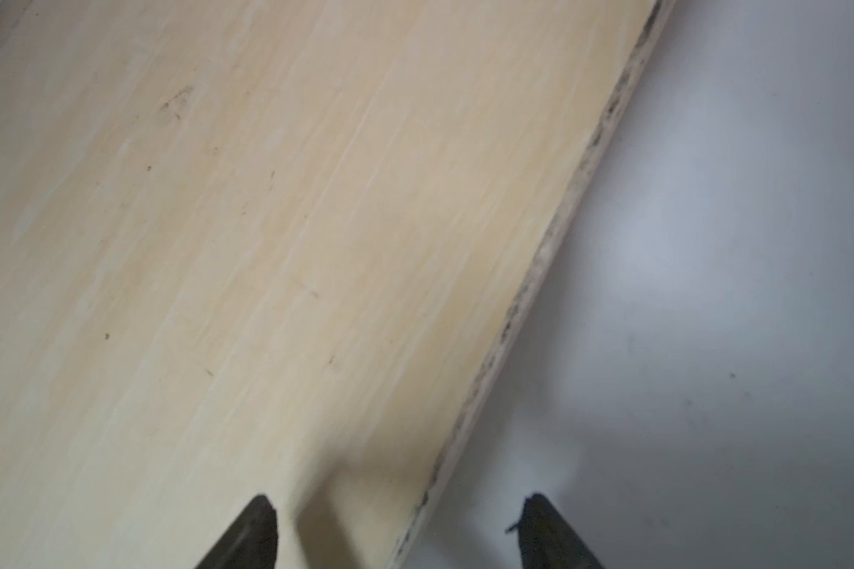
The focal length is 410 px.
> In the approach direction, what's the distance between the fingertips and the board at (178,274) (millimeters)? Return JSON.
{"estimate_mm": 56}
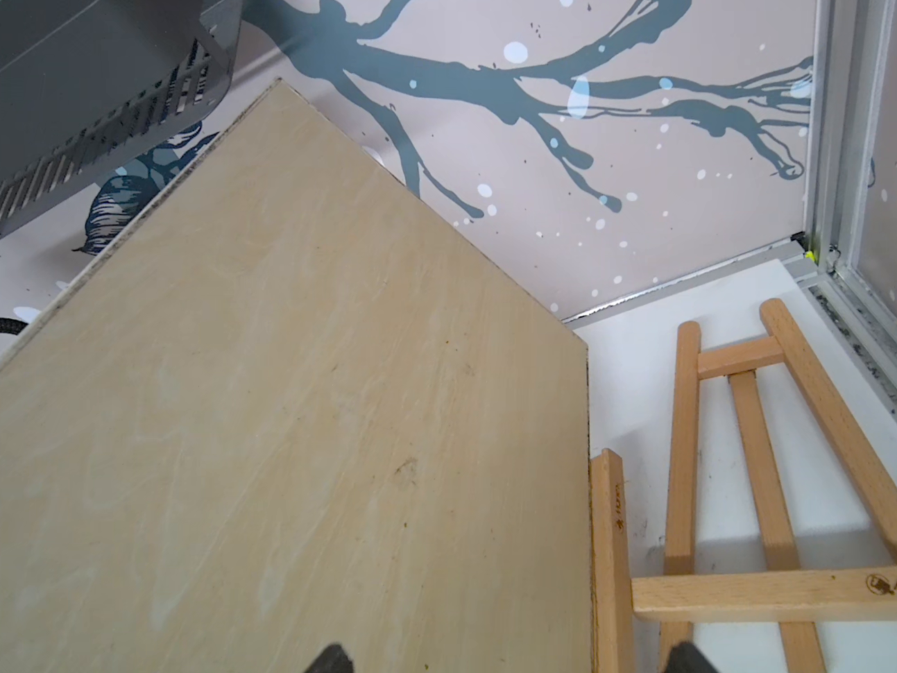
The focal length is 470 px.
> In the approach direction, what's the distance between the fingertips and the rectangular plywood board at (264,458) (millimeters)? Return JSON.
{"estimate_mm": 101}
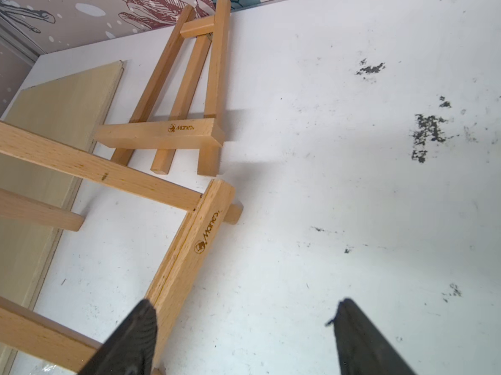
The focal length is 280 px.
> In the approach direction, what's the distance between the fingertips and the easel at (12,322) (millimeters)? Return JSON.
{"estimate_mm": 55}
